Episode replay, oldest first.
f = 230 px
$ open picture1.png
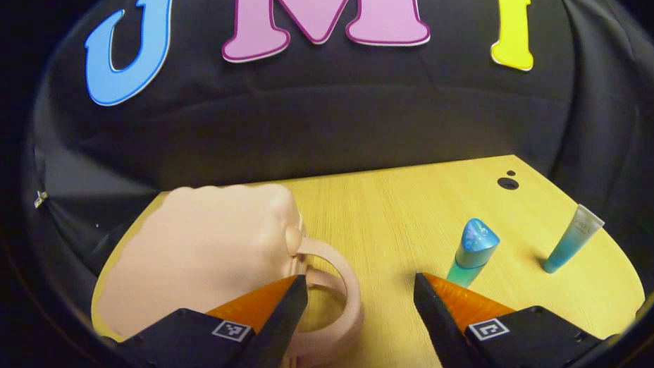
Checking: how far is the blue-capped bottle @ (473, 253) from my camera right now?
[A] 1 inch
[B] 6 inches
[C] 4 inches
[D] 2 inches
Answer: [B] 6 inches
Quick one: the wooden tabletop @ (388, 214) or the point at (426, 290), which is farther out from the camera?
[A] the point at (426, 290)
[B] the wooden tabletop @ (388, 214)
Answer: [B] the wooden tabletop @ (388, 214)
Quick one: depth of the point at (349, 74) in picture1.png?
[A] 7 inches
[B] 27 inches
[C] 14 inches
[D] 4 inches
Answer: [C] 14 inches
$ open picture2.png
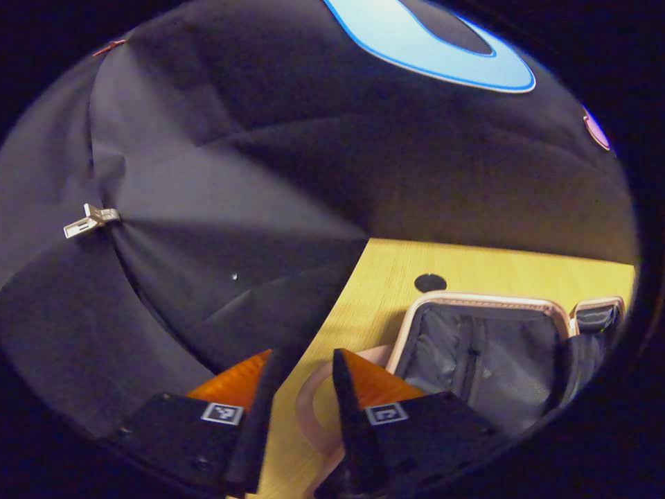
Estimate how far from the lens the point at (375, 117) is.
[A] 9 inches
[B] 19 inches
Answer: [A] 9 inches
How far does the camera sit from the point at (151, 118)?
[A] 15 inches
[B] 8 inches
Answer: [B] 8 inches
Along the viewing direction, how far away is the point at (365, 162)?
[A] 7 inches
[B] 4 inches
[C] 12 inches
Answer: [C] 12 inches
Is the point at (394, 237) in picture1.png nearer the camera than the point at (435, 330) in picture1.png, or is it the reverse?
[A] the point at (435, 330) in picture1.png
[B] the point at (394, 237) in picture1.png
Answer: [A] the point at (435, 330) in picture1.png
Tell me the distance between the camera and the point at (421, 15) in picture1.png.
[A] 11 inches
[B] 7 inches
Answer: [A] 11 inches
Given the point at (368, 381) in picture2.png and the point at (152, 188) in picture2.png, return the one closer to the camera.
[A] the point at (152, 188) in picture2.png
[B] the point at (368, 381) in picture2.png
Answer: [B] the point at (368, 381) in picture2.png
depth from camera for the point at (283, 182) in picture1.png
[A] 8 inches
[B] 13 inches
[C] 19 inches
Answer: [C] 19 inches
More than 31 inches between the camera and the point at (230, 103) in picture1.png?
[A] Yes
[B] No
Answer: [B] No
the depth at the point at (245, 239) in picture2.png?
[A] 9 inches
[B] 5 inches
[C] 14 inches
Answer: [C] 14 inches
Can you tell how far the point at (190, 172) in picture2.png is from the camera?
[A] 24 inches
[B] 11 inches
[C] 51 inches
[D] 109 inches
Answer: [B] 11 inches
